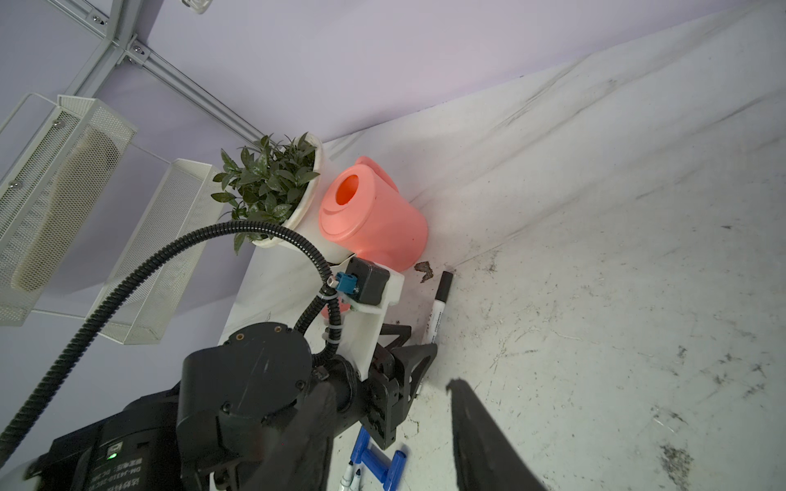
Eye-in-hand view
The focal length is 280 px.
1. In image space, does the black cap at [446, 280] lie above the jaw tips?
Yes
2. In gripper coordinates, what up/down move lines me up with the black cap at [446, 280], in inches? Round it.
4in down
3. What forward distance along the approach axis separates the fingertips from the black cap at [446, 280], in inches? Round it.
8in
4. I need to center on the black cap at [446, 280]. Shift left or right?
Right
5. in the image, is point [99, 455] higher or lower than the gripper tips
Lower
